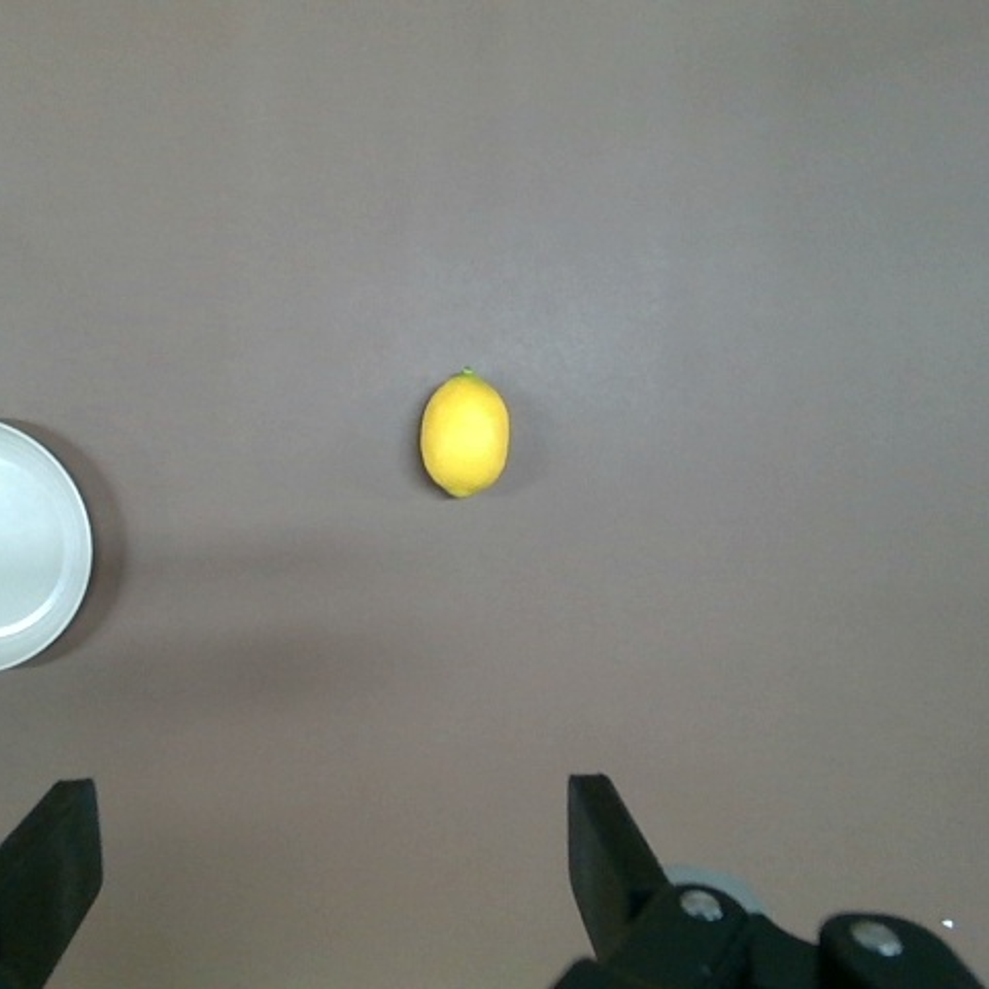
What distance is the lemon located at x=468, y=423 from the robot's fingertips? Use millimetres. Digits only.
419
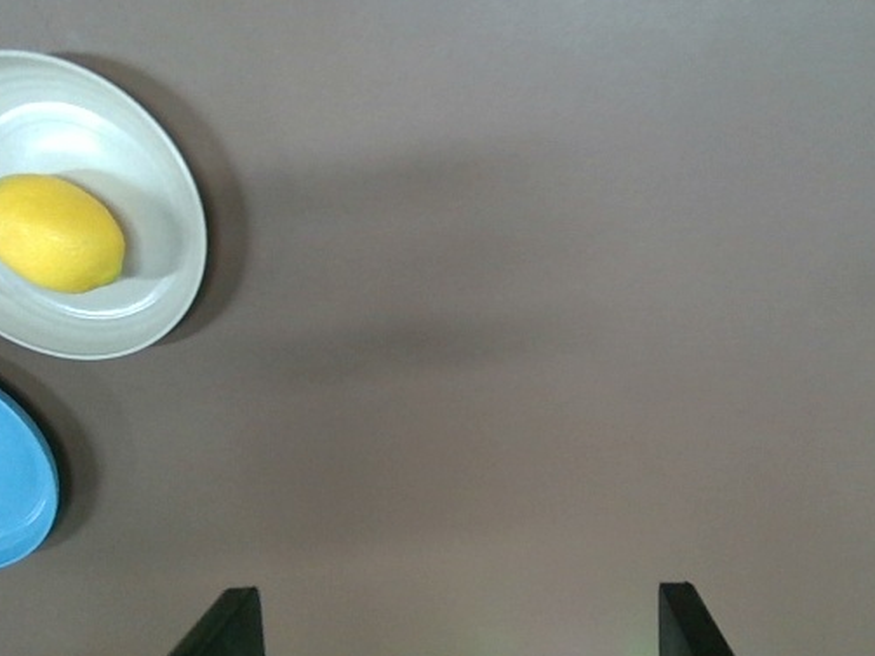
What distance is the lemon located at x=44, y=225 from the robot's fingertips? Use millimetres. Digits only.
376
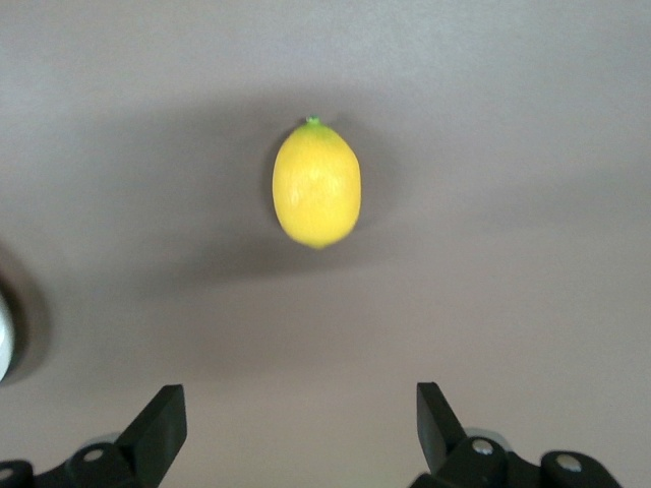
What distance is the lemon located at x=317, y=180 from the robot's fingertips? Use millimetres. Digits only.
137
